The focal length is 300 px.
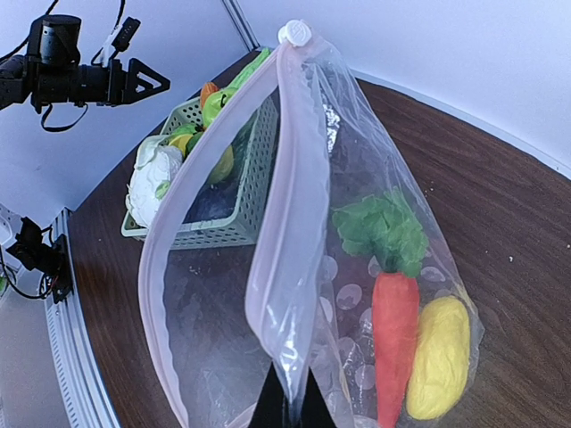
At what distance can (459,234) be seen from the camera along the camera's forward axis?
1.052 feet

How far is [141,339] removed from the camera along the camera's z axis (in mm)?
397

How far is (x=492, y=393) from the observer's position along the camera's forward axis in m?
0.219

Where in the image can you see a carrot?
[396,339]

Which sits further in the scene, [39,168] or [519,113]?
[39,168]

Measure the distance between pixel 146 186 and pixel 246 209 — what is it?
5.15 inches

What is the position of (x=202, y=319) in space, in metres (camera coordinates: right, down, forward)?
(-0.118, 0.145, 0.379)

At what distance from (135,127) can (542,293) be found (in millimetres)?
894

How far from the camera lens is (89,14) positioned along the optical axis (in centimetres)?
49.2

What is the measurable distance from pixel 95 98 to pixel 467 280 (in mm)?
538

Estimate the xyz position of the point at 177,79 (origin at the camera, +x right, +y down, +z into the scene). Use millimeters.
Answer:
(-303, -359, 731)

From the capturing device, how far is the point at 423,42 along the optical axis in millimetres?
387

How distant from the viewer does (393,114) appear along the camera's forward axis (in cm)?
45.4

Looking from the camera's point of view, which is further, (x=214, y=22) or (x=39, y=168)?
(x=214, y=22)

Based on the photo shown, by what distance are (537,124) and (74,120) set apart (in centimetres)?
94.4

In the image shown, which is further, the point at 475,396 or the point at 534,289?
the point at 534,289

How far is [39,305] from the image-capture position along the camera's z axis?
1.747ft

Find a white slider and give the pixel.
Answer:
[294, 35]

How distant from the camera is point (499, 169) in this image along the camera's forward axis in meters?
0.340
